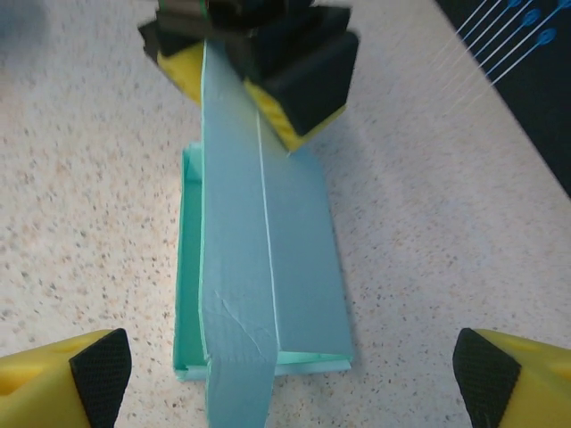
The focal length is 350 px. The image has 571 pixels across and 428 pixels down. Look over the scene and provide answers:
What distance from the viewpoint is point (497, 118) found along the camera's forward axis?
0.491m

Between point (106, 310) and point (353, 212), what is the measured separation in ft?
0.700

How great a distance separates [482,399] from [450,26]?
0.644 meters

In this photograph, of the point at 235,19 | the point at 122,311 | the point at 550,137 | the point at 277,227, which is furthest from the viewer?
the point at 550,137

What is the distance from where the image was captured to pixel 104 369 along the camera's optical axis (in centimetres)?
8.2

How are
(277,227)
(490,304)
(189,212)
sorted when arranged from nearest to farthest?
(277,227)
(189,212)
(490,304)

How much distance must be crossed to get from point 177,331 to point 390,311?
0.176 metres

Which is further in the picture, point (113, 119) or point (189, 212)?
point (113, 119)

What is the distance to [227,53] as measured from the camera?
0.485 ft

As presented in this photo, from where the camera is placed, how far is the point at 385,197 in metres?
0.345

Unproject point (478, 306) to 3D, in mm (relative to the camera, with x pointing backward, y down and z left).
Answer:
(-326, 83, -180)

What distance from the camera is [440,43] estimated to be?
52.9 cm

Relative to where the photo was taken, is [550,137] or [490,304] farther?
[550,137]

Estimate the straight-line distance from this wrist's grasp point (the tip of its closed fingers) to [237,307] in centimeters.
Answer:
4.1

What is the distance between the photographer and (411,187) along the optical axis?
1.197 ft

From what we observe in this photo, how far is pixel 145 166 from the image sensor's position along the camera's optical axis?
10.63 inches

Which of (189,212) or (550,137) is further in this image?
(550,137)

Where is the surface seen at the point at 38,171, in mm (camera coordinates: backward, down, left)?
(-239, -32, 172)

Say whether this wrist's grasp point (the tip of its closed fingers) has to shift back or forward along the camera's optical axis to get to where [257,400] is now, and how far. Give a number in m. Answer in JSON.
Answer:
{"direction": "forward", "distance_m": 0.043}

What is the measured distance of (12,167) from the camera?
235mm

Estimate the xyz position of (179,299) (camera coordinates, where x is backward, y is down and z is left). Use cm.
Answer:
(-20.3, 4.8, 6.2)

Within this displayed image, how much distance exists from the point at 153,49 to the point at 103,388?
183 mm

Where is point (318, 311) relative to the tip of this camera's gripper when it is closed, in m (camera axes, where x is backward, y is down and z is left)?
(-0.098, 0.017, -0.016)

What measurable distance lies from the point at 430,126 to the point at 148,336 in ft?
1.254

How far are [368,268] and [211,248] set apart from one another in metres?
0.204

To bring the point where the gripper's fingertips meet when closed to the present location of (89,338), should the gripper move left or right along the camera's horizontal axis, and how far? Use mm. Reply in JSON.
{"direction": "left", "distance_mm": 49}

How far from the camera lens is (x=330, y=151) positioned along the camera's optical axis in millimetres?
347
